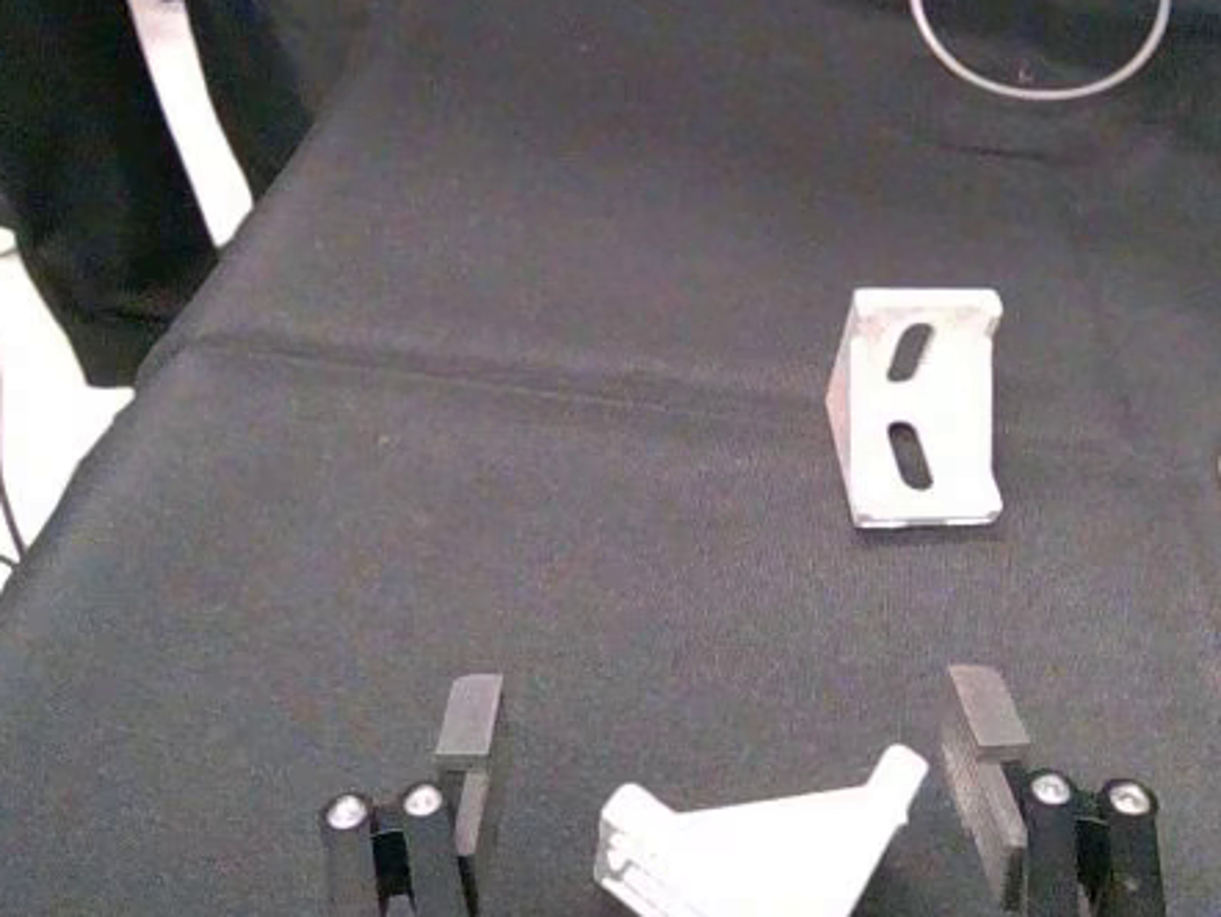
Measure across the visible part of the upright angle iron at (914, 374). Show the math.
Real span: about 5.6 cm
Edges: (914, 288), (914, 526)
Apparent span = 526 - 288 = 238 px
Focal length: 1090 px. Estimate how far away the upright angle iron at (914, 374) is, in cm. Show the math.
Distance = focal length * real span / apparent span = 1090 * 5.6 / 238 = 25.6 cm
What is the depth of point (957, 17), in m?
0.43
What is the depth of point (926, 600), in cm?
24.6
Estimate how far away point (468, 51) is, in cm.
38.7
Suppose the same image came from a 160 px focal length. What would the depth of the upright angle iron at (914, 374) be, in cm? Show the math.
Distance = focal length * real span / apparent span = 160 * 5.6 / 238 = 3.8 cm
